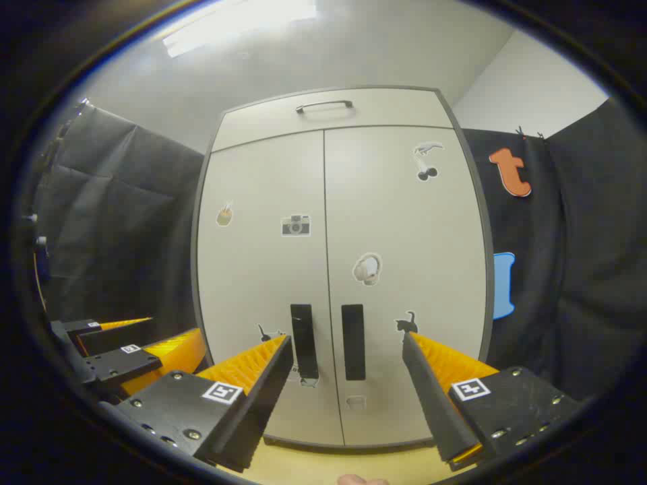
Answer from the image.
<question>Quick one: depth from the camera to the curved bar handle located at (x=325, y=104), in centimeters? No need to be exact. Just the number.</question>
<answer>39</answer>
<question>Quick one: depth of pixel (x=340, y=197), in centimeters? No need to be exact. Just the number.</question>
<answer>34</answer>
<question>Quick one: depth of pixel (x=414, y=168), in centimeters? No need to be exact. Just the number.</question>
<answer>33</answer>
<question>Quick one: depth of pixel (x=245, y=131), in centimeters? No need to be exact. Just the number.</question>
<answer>40</answer>
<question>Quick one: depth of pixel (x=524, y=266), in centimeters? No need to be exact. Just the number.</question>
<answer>67</answer>
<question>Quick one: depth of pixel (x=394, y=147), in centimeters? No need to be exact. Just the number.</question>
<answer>34</answer>
